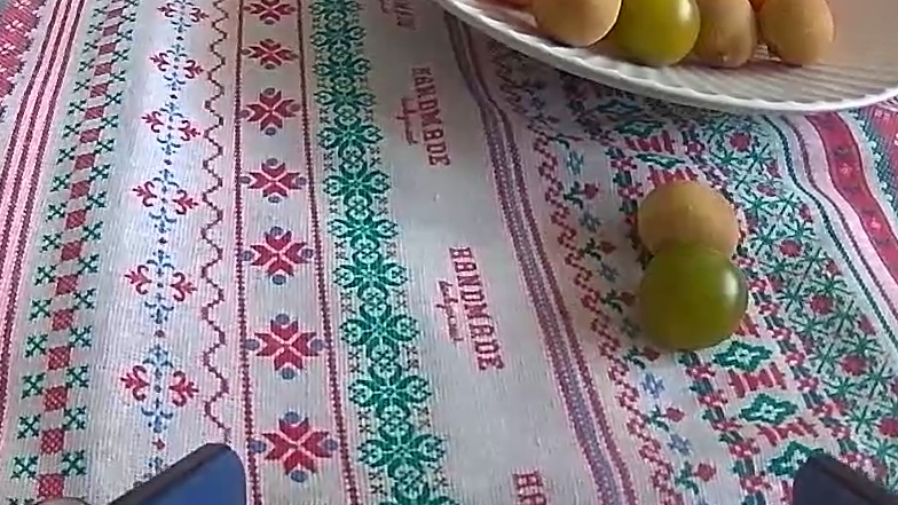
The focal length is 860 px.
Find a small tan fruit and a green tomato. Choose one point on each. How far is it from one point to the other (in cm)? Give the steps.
Small tan fruit: at (686, 218), depth ≈ 22.6 cm
Green tomato: at (692, 294), depth ≈ 21.0 cm
Gap in the image plane ≈ 2.0 cm
Depth gap = 22.6 - 21.0 = 1.6 cm
Distance = sqrt(gap in the image plane^2 + depth gap^2) = sqrt(2.0^2 + 1.6^2) = 2.6 cm
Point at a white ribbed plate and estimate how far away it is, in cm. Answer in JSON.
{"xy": [879, 52], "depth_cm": 27.5}
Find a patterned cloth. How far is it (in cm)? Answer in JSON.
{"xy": [340, 281], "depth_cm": 21.8}
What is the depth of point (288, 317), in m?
0.208
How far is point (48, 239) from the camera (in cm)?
20.3
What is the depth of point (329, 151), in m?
0.247
